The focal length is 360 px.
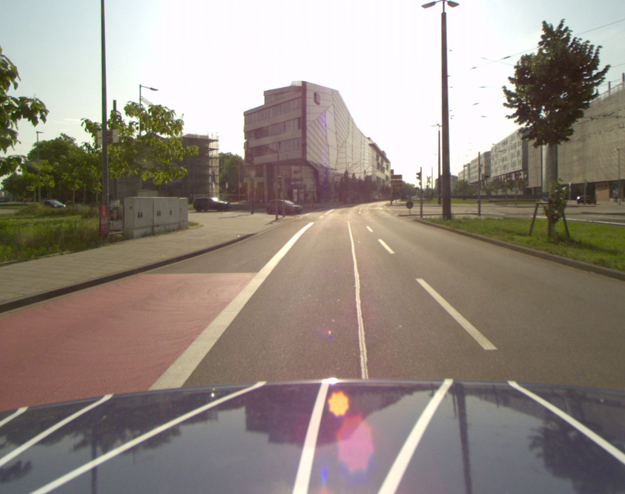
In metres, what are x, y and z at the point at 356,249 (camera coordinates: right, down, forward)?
(1.35, 0.06, 11.07)

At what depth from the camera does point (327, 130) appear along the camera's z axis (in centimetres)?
7457

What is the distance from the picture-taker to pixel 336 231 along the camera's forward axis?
56.7 feet

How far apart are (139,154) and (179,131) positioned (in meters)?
2.59

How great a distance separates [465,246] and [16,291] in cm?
1060

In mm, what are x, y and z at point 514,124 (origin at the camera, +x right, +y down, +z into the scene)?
(6001, -3591, 10091)

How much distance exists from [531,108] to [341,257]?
23.2ft

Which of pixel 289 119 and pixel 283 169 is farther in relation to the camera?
pixel 283 169

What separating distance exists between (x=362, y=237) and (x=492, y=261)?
244 inches

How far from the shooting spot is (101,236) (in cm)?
1139

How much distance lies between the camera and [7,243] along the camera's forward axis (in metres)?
10.8

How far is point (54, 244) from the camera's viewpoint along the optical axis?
34.9ft

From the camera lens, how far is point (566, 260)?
7476mm

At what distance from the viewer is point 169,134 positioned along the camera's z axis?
56.5 ft

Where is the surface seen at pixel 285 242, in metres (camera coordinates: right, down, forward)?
(-1.00, -0.24, 13.72)

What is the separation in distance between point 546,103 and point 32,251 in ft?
48.9

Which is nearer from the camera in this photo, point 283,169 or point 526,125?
point 526,125

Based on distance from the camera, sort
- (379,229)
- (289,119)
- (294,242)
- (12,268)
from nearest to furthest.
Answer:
1. (12,268)
2. (294,242)
3. (379,229)
4. (289,119)

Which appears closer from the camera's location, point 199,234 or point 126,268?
point 126,268

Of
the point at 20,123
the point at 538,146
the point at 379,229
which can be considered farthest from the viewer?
the point at 379,229

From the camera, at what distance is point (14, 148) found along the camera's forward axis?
9.18 meters

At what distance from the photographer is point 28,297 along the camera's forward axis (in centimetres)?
636

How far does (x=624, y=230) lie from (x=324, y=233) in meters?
12.1
